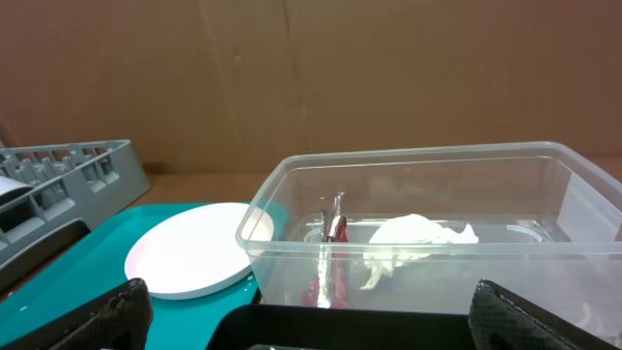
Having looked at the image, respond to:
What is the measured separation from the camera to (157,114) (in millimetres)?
680

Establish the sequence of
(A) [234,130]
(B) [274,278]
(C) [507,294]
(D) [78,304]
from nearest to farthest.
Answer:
(C) [507,294]
(B) [274,278]
(D) [78,304]
(A) [234,130]

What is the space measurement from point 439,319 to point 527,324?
8.10 inches

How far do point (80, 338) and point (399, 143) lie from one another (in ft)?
1.902

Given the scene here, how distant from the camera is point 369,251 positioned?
0.259 meters

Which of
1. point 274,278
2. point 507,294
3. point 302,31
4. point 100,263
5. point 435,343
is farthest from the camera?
point 302,31

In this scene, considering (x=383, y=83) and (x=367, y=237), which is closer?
(x=367, y=237)

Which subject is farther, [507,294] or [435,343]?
[435,343]

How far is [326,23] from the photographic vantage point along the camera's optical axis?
53.8cm

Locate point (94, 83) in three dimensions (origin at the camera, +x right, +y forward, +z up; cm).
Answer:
(-44.2, 67.9, 18.8)

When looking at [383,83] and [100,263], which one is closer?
[100,263]

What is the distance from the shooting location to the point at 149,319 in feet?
0.316

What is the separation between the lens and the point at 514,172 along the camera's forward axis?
1.245 ft

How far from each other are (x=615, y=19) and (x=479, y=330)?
584 mm

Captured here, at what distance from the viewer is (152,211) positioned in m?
0.550

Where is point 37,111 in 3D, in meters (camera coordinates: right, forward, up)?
(-0.613, 0.743, 0.143)

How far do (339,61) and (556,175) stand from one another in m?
0.351

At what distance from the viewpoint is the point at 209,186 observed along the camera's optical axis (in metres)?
0.649

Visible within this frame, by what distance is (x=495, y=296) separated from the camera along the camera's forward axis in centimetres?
8.3

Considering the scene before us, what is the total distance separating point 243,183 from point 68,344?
0.583m

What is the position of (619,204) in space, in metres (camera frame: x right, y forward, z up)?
(0.240, 0.261, -0.023)

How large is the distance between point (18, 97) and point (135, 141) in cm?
29.0

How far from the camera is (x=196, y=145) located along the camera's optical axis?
0.694 meters
